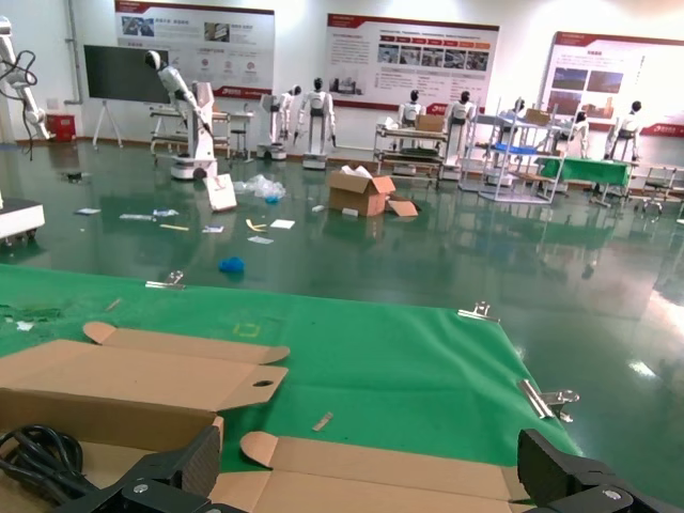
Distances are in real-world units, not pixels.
how far away is the spot at pixel (92, 18) from the spot at pixel (80, 108)
Roughly is fine. About 4 ft.
Q: distance between the spot at pixel (486, 435) and the spot at pixel (388, 260)? Roughly is fine. The distance is about 9 ft.
Of the lid seen at (428, 481) and the spot at pixel (234, 275), which sits deeper in the scene? I think the spot at pixel (234, 275).
